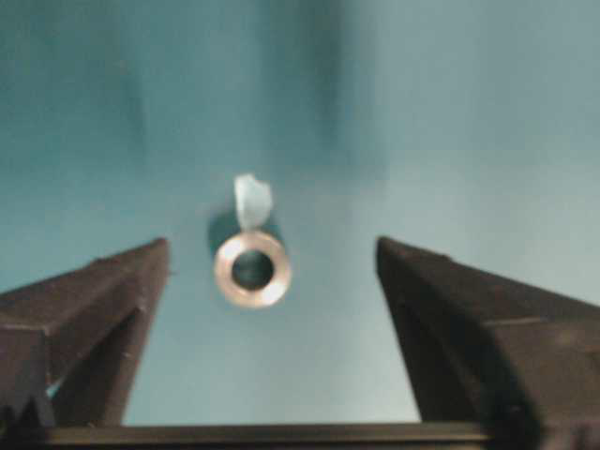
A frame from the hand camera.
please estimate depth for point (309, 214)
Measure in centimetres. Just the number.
18.8
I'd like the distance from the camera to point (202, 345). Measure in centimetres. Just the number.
19.9
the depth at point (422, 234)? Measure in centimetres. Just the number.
19.0
